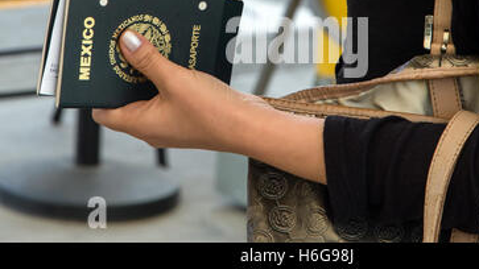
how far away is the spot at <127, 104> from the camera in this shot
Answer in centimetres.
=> The camera sees the spot at <127, 104> at a depth of 119.3 centimetres.
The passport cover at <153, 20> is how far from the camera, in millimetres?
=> The passport cover at <153, 20> lies at roughly 1172 millimetres from the camera.
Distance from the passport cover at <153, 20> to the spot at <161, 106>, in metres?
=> distance from the spot at <161, 106> to the passport cover at <153, 20> is roughly 0.060 metres
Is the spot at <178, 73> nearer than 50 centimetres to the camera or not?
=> no
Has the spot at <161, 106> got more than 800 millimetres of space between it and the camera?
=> yes
